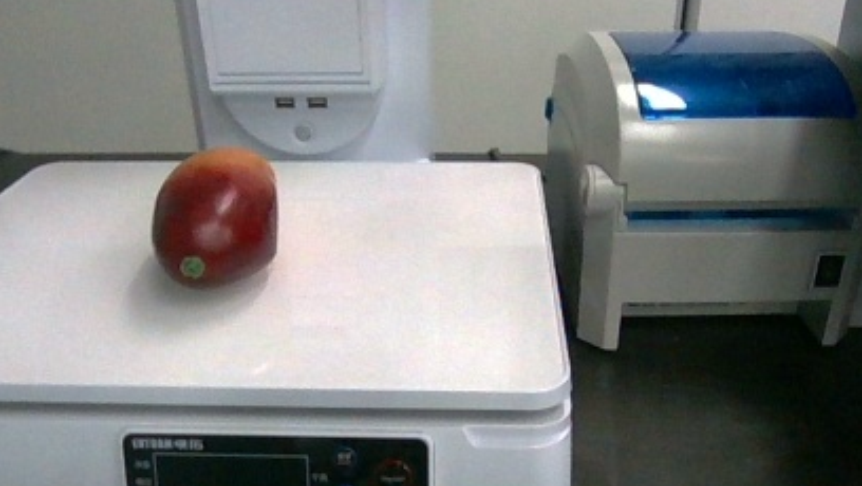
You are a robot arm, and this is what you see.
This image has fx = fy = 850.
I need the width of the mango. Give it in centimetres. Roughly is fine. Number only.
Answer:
6
